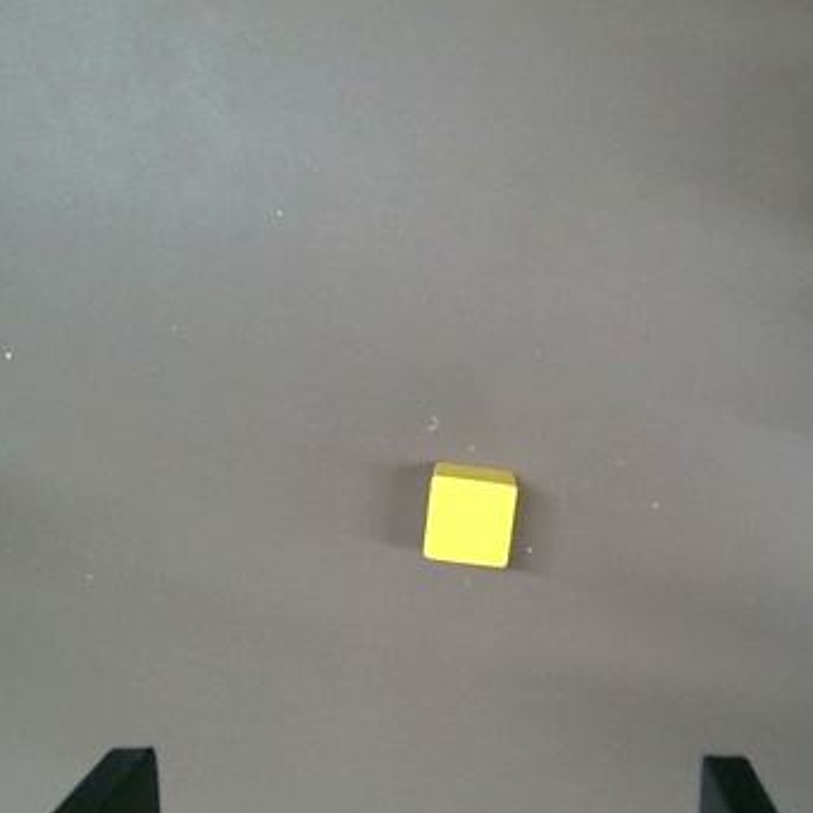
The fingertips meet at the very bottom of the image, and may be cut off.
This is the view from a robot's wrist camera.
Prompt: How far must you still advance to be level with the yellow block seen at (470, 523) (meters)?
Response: 0.372

